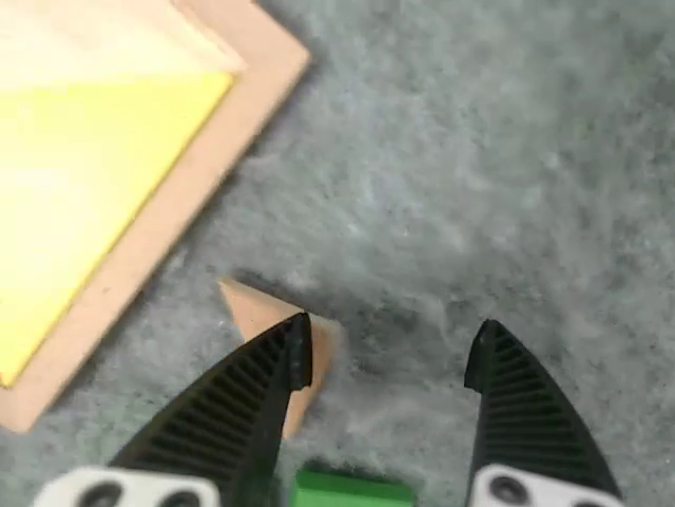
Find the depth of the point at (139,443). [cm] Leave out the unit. 8.4
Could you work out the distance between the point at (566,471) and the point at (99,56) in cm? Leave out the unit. 14.0
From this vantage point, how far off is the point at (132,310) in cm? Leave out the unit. 14.1
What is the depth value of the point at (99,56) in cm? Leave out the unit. 12.5
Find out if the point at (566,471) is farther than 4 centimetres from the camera Yep
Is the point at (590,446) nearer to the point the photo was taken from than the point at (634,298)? Yep
